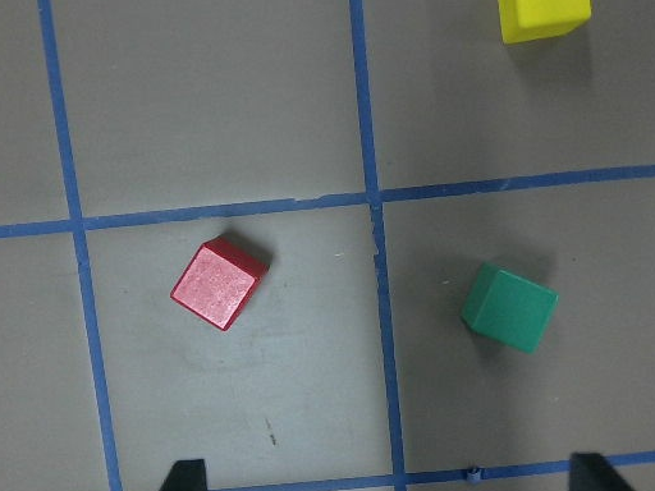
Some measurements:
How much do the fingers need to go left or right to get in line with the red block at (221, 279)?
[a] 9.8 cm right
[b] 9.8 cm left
b
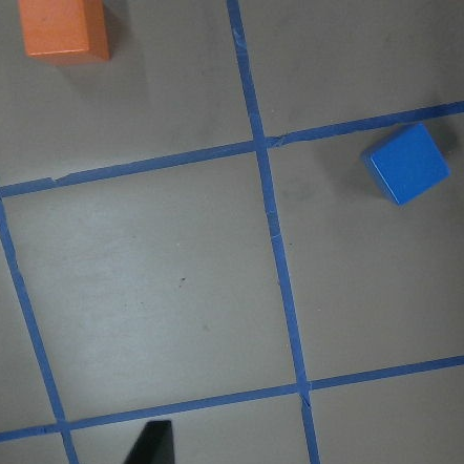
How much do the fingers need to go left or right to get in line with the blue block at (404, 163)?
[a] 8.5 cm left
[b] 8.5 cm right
b
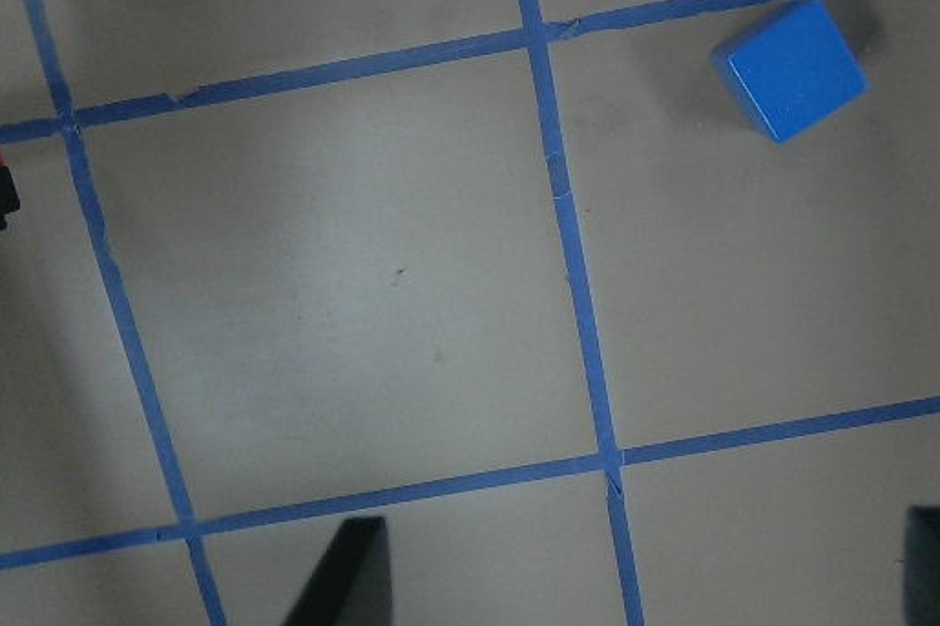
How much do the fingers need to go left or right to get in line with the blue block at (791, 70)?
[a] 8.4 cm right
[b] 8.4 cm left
a
